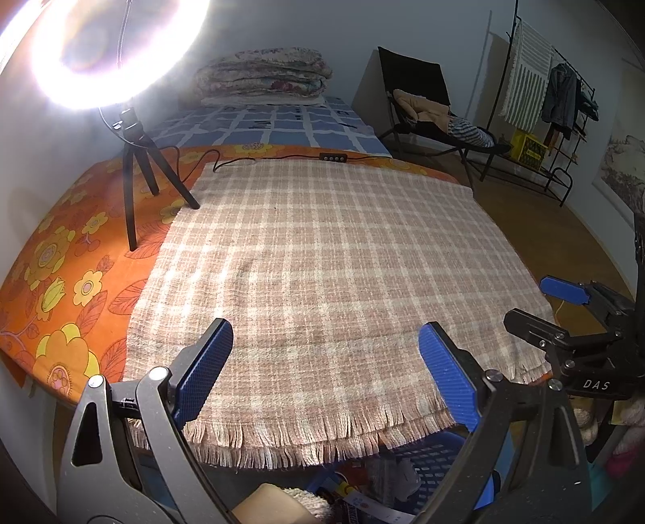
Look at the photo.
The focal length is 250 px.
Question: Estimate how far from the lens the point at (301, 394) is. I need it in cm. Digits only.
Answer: 20.3

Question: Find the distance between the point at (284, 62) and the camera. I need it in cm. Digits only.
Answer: 94.6

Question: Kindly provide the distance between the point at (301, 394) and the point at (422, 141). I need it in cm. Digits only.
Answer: 213.4

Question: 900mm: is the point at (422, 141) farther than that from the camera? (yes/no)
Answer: yes

